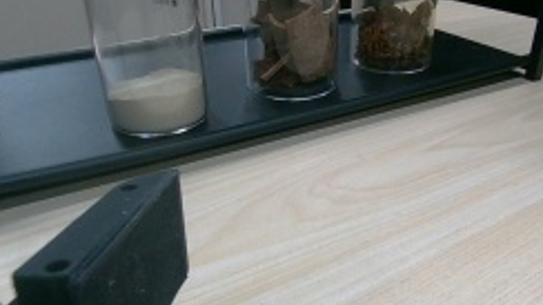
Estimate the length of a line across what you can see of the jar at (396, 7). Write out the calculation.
Real span ≈ 6.1 cm
Opposite edges: (352, 7), (435, 7)
Span in pixels = 435 - 352 = 83 px
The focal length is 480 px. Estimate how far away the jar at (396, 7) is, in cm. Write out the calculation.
Distance = focal length * real span / span in pixels = 480 * 6.1 / 83 = 35.3 cm
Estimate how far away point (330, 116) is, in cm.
30.2
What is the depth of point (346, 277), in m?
0.189
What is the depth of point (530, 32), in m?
0.535
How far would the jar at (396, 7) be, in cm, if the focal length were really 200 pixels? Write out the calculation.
Distance = focal length * real span / span in pixels = 200 * 6.1 / 83 = 14.7 cm
